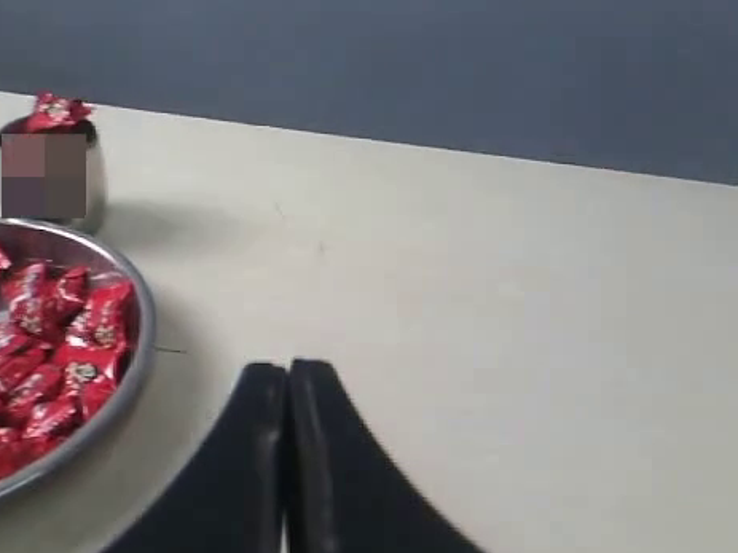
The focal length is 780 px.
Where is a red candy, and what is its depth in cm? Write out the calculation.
Position in the image: (56, 112)
Edges: (32, 112), (91, 112)
Apparent span = 91 - 32 = 59 px
True span ~ 3.9 cm
Depth = focal length * true span / apparent span = 780 * 3.9 / 59 = 51.6 cm
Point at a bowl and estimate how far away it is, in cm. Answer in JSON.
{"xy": [34, 239], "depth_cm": 51.2}
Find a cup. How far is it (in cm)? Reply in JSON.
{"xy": [51, 177], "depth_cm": 51.3}
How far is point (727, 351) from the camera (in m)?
0.497
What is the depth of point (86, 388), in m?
0.418
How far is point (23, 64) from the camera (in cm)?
102.2
